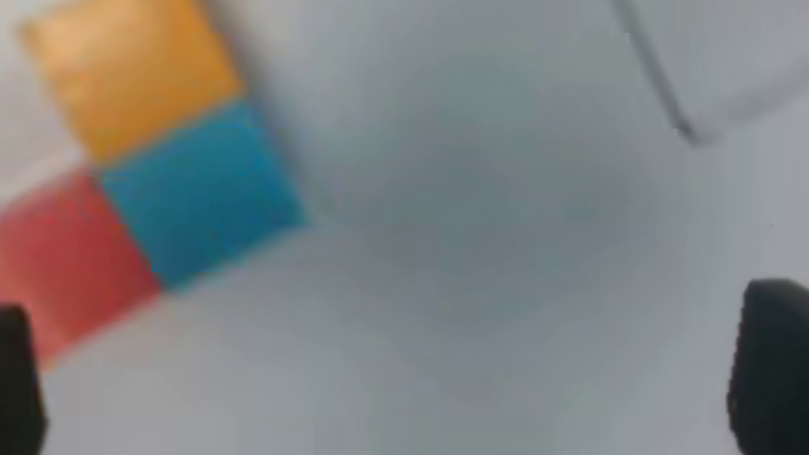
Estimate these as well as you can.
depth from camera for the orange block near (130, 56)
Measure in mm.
About 219 mm

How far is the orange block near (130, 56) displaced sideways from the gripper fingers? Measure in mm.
55 mm left

